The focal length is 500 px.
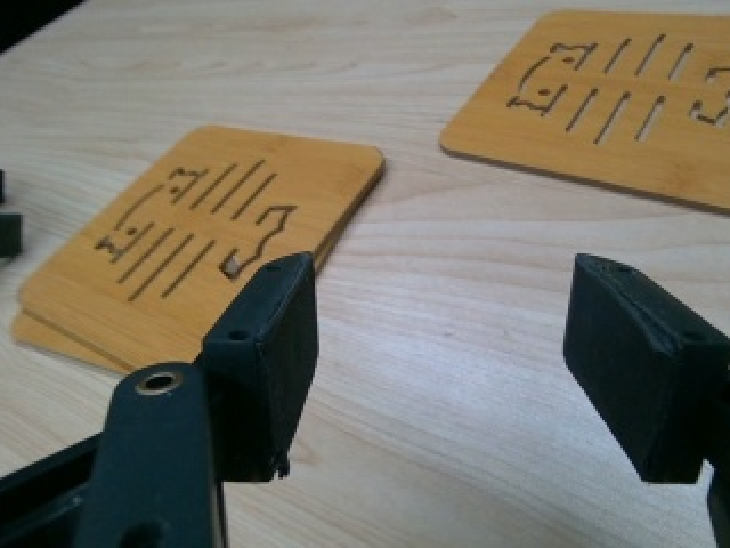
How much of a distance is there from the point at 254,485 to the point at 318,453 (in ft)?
0.072

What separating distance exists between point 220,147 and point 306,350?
8.52 inches

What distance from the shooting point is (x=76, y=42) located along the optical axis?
1.693 feet

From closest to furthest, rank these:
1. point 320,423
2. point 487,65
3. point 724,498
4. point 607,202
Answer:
1. point 724,498
2. point 320,423
3. point 607,202
4. point 487,65

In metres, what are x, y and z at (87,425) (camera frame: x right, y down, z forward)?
(-0.103, 0.057, 0.192)

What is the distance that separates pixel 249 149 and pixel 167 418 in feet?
0.754

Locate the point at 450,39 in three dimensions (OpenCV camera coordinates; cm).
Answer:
(5.4, -14.7, 30.8)

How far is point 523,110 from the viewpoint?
235mm

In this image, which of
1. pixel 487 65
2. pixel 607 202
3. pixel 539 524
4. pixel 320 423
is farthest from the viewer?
pixel 487 65

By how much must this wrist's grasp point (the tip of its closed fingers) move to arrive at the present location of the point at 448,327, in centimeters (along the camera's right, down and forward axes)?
(1.2, 1.2, 6.2)

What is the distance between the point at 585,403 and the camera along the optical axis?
0.142m

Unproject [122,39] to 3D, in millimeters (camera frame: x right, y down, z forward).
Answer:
(-227, -220, 482)

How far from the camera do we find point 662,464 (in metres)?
0.073

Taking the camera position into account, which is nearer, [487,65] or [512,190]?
[512,190]

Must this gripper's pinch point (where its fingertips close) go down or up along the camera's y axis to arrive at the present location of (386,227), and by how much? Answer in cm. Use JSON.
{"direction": "up", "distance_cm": 2.7}

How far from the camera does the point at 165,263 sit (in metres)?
0.231

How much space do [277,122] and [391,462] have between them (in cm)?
22.0

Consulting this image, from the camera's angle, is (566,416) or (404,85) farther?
(404,85)

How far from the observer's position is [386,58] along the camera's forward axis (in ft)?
1.036

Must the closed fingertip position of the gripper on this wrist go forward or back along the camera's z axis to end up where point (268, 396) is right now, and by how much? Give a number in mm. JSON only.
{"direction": "back", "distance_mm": 36}

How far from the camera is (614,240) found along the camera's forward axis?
176 mm

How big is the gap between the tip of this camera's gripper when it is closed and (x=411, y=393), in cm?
5.9

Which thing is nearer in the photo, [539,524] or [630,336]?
[630,336]

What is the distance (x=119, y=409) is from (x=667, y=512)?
12.8 cm

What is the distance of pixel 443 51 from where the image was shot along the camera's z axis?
0.302 metres

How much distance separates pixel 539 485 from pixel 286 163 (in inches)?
7.44

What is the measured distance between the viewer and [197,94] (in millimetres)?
357
